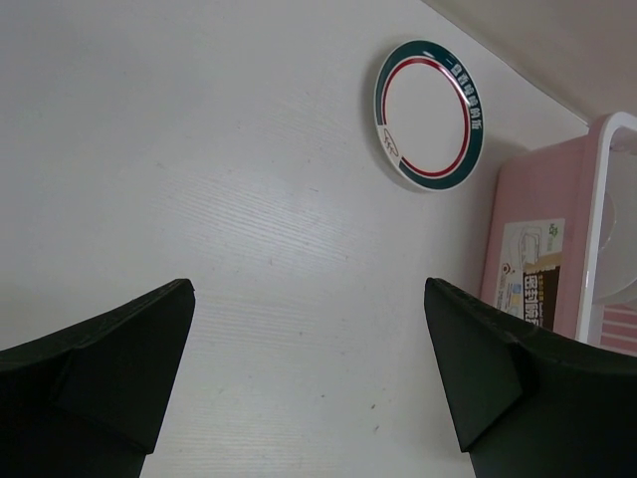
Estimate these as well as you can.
If the camera were level and pointing due north, would the labelled pink dish rack at column 560, row 268 be toward the west or east?
A) east
B) west
Answer:
A)
Which side edge, left or right, could the plate at column 428, row 107 reach with the shorter sideways trip?
A) right
B) left
Answer:
A)
